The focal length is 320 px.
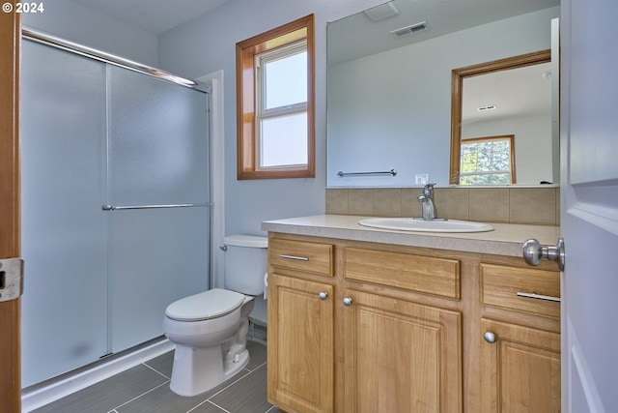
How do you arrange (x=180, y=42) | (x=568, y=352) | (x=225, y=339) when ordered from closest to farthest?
(x=568, y=352), (x=225, y=339), (x=180, y=42)

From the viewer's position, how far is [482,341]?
977 mm

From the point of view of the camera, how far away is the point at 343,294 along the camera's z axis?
4.16ft

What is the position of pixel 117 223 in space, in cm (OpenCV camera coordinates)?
(-120, 11, 200)

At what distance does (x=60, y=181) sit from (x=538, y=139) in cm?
236

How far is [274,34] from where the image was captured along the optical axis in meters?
2.12

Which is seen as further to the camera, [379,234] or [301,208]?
[301,208]

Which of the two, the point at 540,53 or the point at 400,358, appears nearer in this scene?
the point at 400,358

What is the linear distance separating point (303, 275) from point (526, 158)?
1.10 m

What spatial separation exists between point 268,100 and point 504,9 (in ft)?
4.90

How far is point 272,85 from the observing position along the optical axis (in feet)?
7.66

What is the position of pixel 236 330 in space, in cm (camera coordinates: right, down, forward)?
(-41, 70, 180)

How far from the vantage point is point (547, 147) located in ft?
4.41

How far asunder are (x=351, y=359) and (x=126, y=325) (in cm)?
154

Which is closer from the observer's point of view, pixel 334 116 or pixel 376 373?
pixel 376 373

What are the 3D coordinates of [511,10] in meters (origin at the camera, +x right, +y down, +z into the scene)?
(0.89, -0.86, 1.40)

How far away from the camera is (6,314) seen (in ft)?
1.55

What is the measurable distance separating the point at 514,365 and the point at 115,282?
2081 mm

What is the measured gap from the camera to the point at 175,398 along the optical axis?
1.64 m

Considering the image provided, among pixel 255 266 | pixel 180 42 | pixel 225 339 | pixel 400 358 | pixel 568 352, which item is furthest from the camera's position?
pixel 180 42

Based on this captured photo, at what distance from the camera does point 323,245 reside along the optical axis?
1.31 metres

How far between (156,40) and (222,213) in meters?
1.75

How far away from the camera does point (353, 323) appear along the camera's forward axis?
48.5 inches
